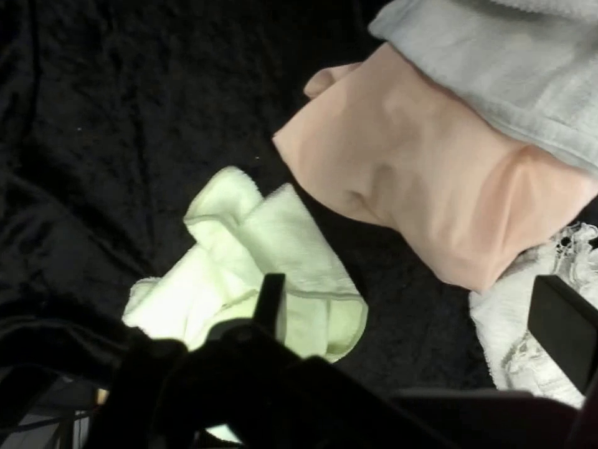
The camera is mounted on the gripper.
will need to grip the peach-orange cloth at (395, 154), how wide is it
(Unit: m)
0.094 m
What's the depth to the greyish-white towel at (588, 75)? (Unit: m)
0.280 m
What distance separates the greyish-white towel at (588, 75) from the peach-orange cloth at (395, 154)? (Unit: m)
0.126 m
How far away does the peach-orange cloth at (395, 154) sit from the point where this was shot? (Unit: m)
0.298 m
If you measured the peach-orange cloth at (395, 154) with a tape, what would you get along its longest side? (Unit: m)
0.194 m
